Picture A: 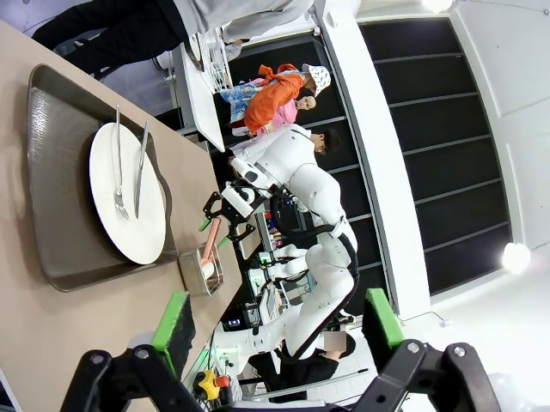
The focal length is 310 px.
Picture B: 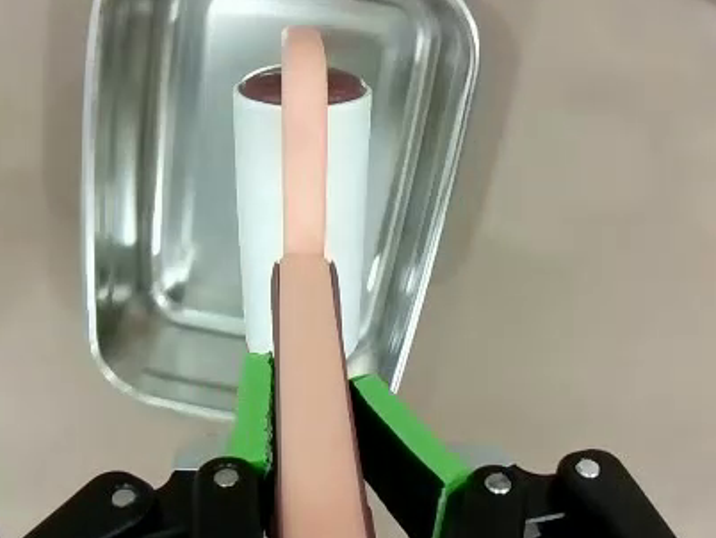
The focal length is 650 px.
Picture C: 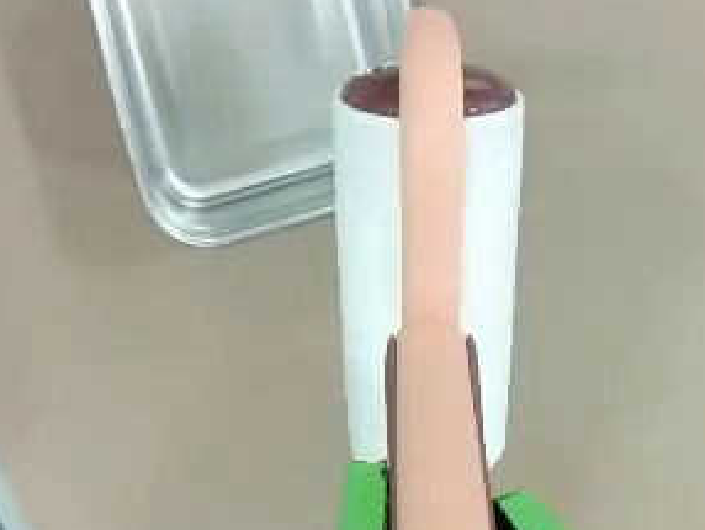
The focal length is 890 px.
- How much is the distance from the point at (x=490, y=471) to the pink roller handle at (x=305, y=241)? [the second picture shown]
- 0.3 ft
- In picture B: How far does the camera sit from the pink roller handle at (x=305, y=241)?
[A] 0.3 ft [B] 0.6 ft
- B
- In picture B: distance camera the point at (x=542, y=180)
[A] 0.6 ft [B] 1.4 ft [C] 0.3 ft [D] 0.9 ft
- D
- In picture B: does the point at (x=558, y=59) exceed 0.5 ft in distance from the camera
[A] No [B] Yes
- B
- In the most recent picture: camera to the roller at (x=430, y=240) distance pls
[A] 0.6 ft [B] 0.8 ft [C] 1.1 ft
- A
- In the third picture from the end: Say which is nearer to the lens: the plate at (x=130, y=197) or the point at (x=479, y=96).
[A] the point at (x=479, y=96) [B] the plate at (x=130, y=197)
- B
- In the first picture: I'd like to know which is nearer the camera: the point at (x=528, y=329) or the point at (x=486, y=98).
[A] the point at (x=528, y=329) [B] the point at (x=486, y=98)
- A
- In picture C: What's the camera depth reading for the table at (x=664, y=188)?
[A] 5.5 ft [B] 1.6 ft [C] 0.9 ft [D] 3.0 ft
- B
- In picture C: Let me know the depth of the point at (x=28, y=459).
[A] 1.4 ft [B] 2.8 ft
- A
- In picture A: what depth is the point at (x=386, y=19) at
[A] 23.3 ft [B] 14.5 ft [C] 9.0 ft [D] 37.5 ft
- B
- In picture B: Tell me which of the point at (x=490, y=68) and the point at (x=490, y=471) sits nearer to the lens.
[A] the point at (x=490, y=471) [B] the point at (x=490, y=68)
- A
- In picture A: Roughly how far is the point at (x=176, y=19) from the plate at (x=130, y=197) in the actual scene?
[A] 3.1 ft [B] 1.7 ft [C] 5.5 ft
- A
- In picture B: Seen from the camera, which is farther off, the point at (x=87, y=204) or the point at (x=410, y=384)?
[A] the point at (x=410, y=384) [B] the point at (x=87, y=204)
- A
